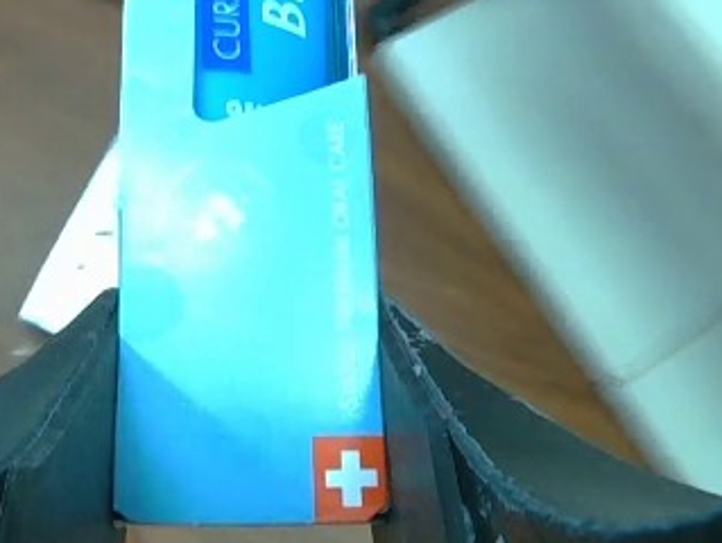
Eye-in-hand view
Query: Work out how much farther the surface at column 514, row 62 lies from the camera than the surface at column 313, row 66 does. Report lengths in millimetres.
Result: 401 millimetres
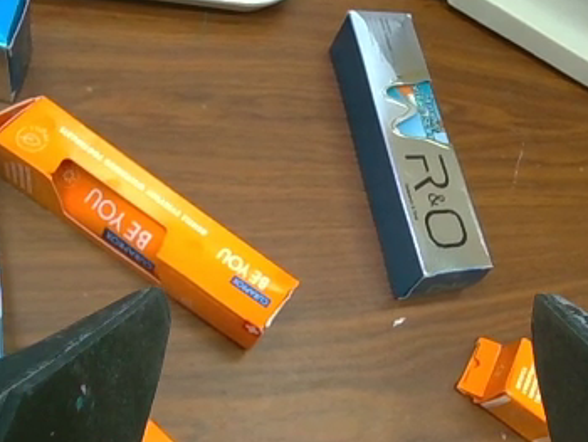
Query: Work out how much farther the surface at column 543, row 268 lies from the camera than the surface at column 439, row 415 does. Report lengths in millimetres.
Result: 62 millimetres
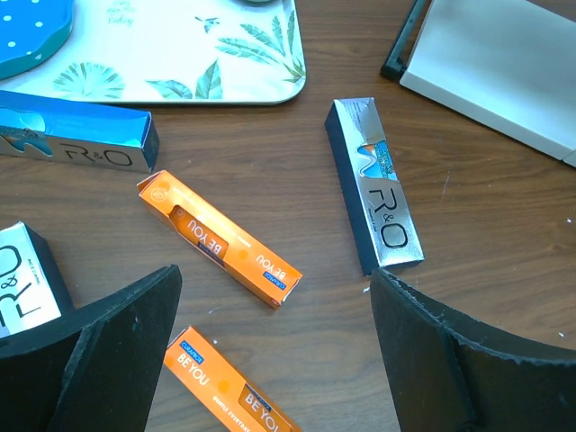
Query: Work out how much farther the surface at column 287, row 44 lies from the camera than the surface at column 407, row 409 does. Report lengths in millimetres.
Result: 339 millimetres
